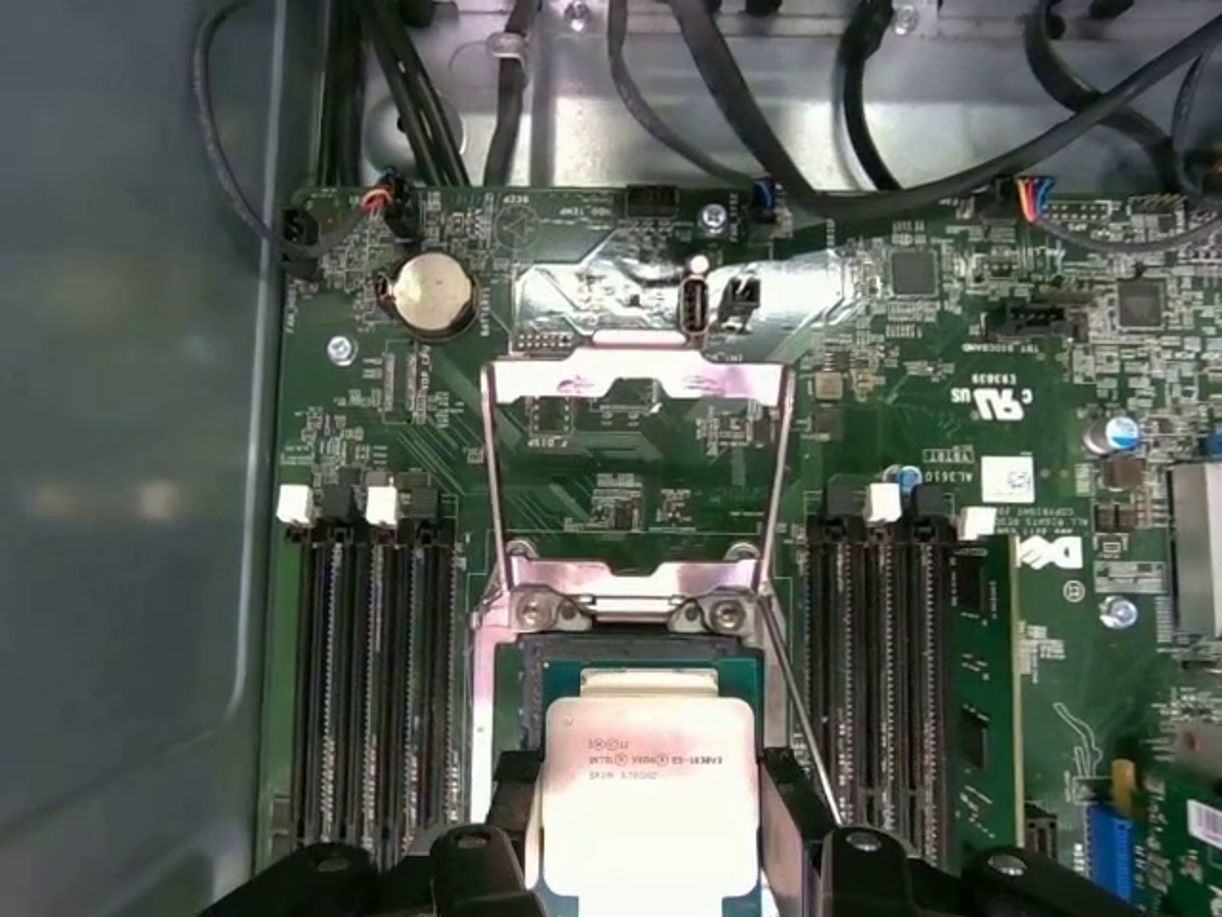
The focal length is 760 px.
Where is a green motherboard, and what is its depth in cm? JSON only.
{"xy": [1003, 673], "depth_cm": 15.7}
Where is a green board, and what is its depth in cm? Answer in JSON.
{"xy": [634, 478], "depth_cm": 19.0}
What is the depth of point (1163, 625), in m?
0.18
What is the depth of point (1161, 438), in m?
0.19
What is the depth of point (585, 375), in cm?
14.7
